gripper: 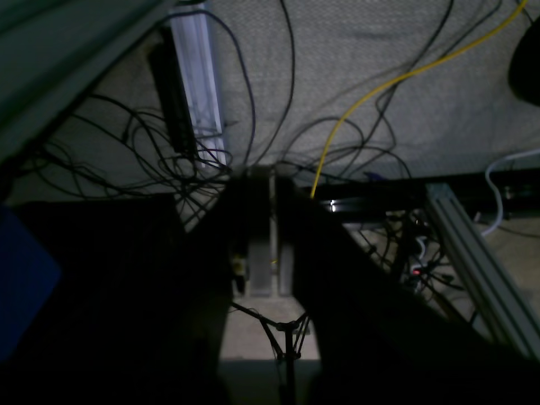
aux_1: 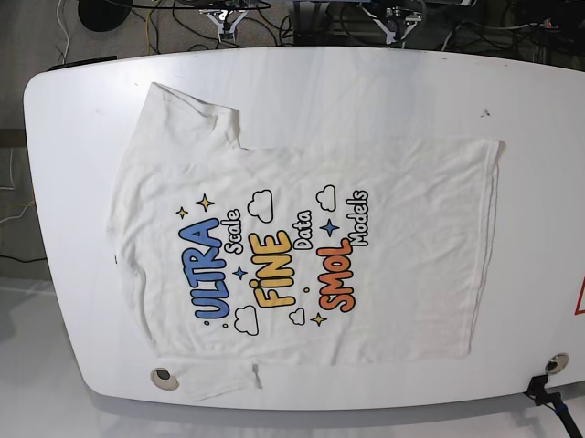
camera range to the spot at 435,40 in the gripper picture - 50.0 cm
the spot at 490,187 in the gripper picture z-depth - 66.5 cm
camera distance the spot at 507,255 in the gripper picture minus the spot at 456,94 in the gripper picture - 29.9 cm
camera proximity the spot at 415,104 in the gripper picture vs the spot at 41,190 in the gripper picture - The spot at 415,104 in the gripper picture
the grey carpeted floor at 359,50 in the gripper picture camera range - 50.8 cm
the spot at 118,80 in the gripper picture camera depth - 52.8 cm
